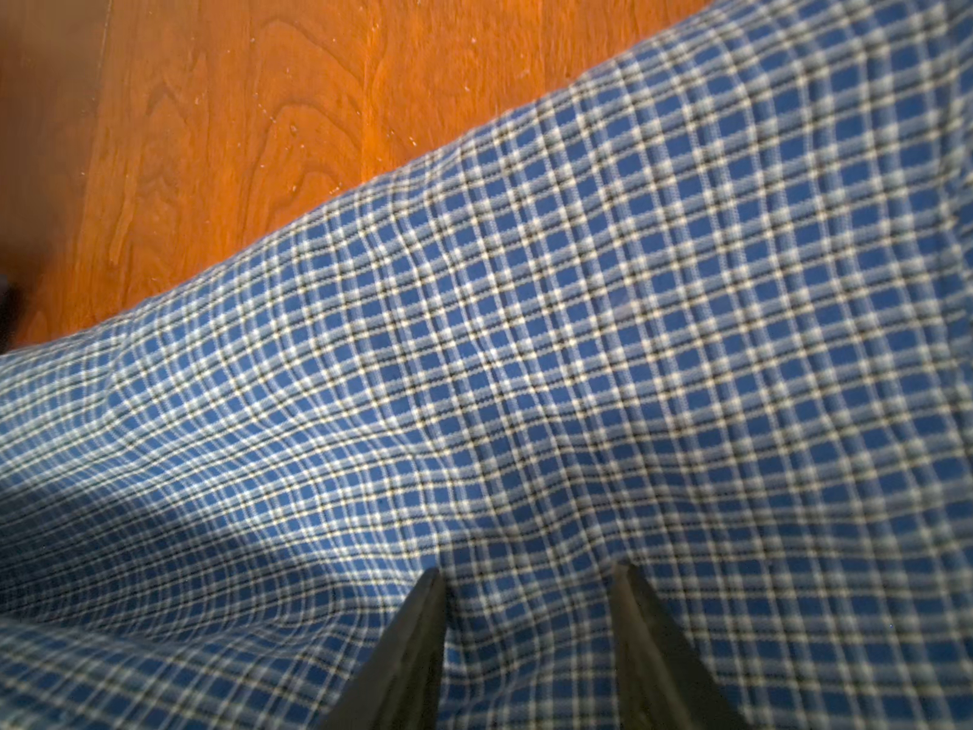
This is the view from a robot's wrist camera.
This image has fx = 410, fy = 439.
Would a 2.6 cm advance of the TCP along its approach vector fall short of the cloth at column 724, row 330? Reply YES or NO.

NO

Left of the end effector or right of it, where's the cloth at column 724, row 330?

right

